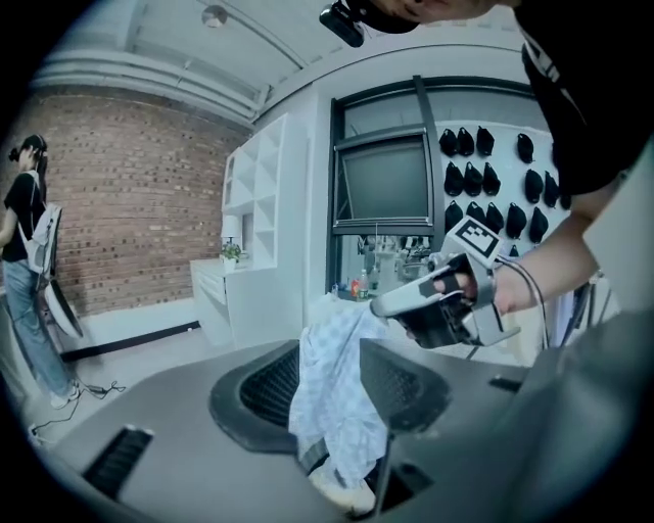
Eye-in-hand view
Which is farther away in this picture, the spot at (369,199) or the spot at (296,276)? Answer in a sentence.
Out of the spot at (369,199) and the spot at (296,276), the one further from the camera is the spot at (369,199).
Distance from camera to the spot at (436,295): does it exceed 0.06 m?
yes
In this picture, how far from the camera is the spot at (394,145)? Answer in a sentence.
The distance from the camera to the spot at (394,145) is 1.148 m.
Estimate the camera's range to the spot at (339,191). Answer in a sentence.
In this image, the depth of the spot at (339,191) is roughly 1.425 m.
Guess how far the spot at (376,126) is from the lens. Answer in a sentence.
In camera coordinates, the spot at (376,126) has a depth of 1.272 m.
